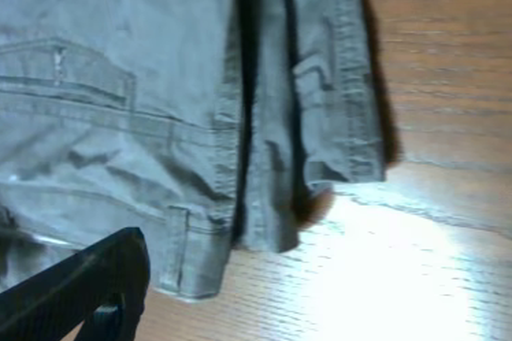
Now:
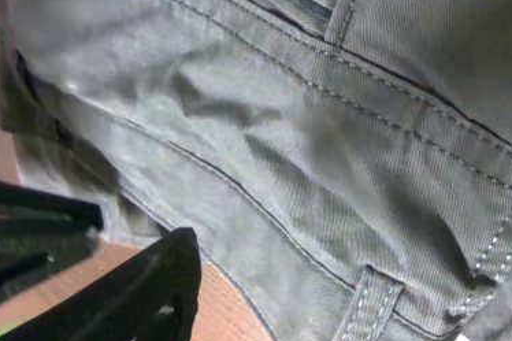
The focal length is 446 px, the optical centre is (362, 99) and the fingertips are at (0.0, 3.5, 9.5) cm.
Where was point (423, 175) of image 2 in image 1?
[180, 155]
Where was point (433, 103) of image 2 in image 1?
[173, 122]
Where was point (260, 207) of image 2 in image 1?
[122, 203]
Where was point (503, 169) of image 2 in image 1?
[205, 140]
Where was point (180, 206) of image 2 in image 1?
[87, 228]
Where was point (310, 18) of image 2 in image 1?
[119, 103]
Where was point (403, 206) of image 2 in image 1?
[177, 172]
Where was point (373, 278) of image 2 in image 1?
[173, 211]
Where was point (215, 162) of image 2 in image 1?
[97, 190]
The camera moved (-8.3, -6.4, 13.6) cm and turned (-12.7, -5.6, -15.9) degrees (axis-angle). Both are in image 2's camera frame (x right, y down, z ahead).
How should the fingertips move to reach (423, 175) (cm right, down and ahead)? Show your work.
Match in image 1: (180, 155)
Lens distortion: small
With the camera's turn undone = (180, 155) rotated by (12.7, 5.6, 15.9) degrees = (233, 12)
Parallax in x = 233 - 423 = -190 px
Pixels from centre = 233 - 362 = -129 px
Depth = (focal length * move right - pixels from centre * move ahead) / parallax = (446 * (-8.3) - (-129) * 13.6) / (-190) = (-3701.8 - (-1754.4)) / (-190) = -1947.4 / (-190) = 10.2 cm
Right of the camera = (x - centre x) * depth / focal length = (423 - 362) * 10.2 / 446 = 1.4 cm
Down from the camera = (y - centre y) * depth / focal length = (175 - 99) * 10.2 / 446 = 1.7 cm
From the fingertips = (right, down, depth) - fingertips = (1.4, 1.7, 10.2) - (0.0, 3.5, 9.5) = (1.4, -1.8, 0.7) cm
Is that point where the fingertips would close? maybe
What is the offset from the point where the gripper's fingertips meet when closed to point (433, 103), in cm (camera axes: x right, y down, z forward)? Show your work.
Match in image 1: (173, 122)
Lens distortion: small
With the camera's turn undone = (173, 122) rotated by (12.7, 5.6, 15.9) degrees = (233, -22)
Parallax in x = 233 - 433 = -200 px
Pixels from centre = 233 - 362 = -129 px
Depth = (focal length * move right - pixels from centre * move ahead) / parallax = (446 * (-8.3) - (-129) * 13.6) / (-200) = (-3701.8 - (-1754.4)) / (-200) = -1947.4 / (-200) = 9.7 cm
Right of the camera = (x - centre x) * depth / focal length = (433 - 362) * 9.7 / 446 = 1.5 cm
Down from the camera = (y - centre y) * depth / focal length = (103 - 99) * 9.7 / 446 = 0.1 cm
From the fingertips = (right, down, depth) - fingertips = (1.5, 0.1, 9.7) - (0.0, 3.5, 9.5) = (1.5, -3.4, 0.2) cm
Is that point where the fingertips would close? no
